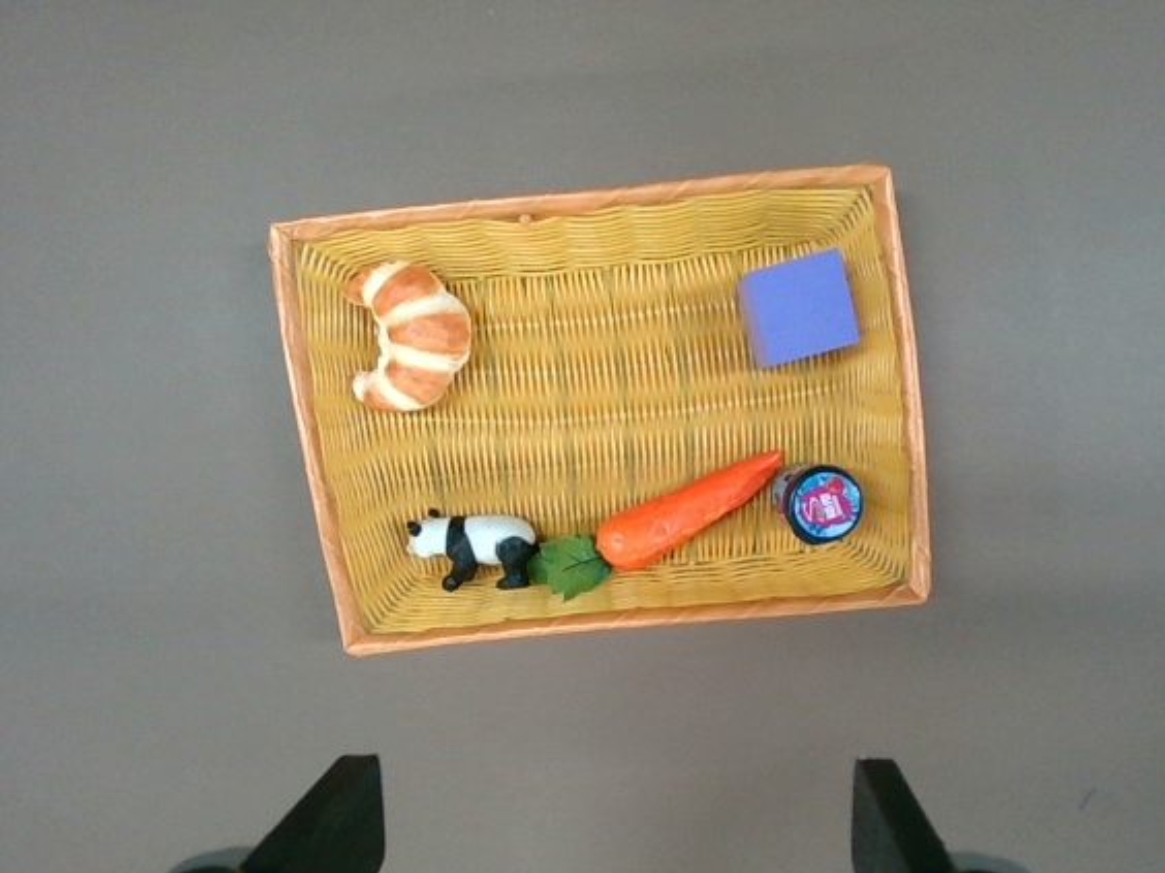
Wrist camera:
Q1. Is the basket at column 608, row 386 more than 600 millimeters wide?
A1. no

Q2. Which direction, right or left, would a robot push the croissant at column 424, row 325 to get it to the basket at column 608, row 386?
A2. right

